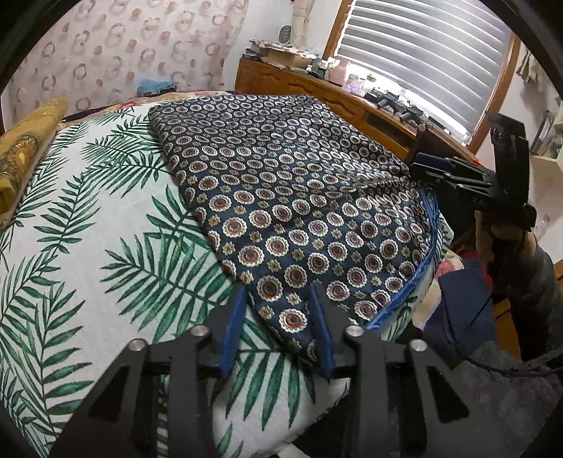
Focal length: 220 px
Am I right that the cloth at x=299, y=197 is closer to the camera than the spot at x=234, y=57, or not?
Yes.

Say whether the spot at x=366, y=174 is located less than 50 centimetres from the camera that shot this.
Yes.

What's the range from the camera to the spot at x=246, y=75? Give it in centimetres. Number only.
167.3

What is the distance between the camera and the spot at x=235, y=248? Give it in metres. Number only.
0.136

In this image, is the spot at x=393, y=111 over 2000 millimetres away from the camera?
No.

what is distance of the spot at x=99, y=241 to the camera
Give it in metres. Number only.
0.120

